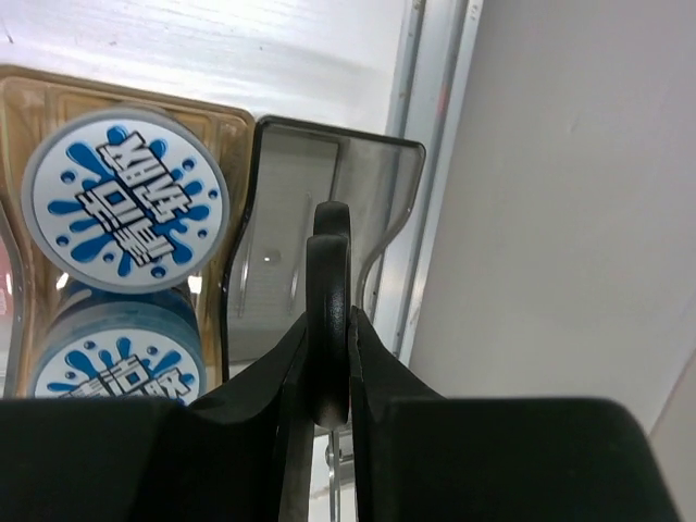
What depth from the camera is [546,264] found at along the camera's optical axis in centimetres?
25.4

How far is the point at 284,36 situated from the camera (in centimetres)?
21.2

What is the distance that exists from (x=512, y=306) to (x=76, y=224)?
243mm

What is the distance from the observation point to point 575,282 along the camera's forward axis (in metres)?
0.237

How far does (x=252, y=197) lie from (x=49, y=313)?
0.341 feet

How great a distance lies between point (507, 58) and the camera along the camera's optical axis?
0.886 feet

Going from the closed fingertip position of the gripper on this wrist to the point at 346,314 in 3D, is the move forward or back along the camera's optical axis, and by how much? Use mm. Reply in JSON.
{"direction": "back", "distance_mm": 39}

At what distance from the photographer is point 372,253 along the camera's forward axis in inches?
9.07

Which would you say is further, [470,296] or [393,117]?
[470,296]

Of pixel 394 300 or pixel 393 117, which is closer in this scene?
pixel 393 117

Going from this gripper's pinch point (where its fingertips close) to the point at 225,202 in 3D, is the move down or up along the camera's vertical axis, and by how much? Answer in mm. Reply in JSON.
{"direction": "up", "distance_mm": 41}

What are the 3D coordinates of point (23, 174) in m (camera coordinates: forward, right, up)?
(0.130, -0.100, 0.027)

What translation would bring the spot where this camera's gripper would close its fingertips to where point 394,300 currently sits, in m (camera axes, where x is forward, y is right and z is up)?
(0.179, 0.039, -0.009)

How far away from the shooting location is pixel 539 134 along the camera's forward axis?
0.252 m

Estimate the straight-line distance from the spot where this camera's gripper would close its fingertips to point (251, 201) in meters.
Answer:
0.056

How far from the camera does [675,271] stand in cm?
19.5

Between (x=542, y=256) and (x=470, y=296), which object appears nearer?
(x=542, y=256)

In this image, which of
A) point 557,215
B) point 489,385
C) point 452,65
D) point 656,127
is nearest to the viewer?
point 656,127

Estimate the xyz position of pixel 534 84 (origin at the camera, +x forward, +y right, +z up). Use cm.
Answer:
(25.4, 11.0, 10.7)

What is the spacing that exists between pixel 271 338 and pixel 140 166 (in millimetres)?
154

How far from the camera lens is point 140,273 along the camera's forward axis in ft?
0.502

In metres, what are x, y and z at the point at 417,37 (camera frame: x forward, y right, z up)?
(0.251, 0.039, 0.133)

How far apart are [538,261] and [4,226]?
259 millimetres

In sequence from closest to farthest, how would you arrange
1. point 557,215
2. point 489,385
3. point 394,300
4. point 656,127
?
point 656,127 < point 557,215 < point 489,385 < point 394,300

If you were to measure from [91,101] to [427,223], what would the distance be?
22.8 cm

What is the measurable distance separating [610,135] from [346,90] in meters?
0.139

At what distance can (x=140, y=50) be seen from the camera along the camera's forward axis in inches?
7.46
